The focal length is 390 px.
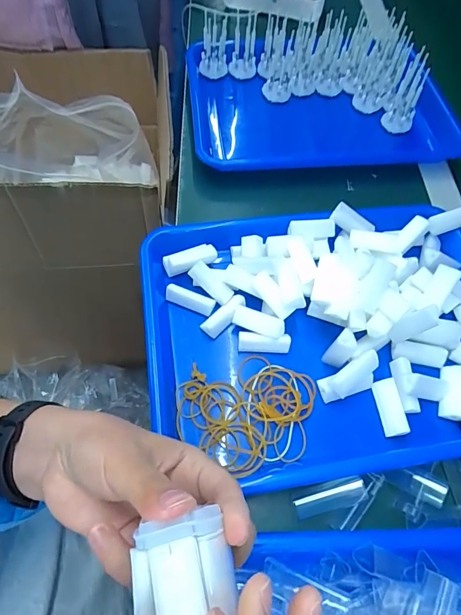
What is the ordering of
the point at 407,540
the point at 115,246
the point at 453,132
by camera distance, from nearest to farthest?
the point at 407,540 → the point at 453,132 → the point at 115,246

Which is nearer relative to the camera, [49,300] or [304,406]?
[304,406]

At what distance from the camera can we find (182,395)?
0.333 metres

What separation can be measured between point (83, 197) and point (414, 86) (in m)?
0.448

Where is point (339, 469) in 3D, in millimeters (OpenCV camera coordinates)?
(81, 120, 292)

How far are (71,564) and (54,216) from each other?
0.422 metres

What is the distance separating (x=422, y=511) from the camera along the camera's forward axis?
0.954 feet

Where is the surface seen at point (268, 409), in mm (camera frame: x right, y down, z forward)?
(31, 84, 326)

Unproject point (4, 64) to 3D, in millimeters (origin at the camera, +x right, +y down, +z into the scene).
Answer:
(-383, -412, 667)

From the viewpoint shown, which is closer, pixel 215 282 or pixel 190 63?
pixel 215 282

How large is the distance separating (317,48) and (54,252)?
472mm

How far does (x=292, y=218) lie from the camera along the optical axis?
1.302 feet

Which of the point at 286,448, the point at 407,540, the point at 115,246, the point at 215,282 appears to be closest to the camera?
the point at 407,540

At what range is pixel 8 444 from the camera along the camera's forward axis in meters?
0.236

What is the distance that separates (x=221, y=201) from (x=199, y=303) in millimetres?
156

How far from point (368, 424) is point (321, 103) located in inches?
17.32

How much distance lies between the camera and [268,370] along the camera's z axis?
345mm

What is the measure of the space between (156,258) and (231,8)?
1.757 ft

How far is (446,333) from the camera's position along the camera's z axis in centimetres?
35.5

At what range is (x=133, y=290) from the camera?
72.6 centimetres

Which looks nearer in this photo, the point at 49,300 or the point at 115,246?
the point at 115,246

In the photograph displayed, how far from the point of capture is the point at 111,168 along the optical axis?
28.90 inches

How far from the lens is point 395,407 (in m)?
0.327
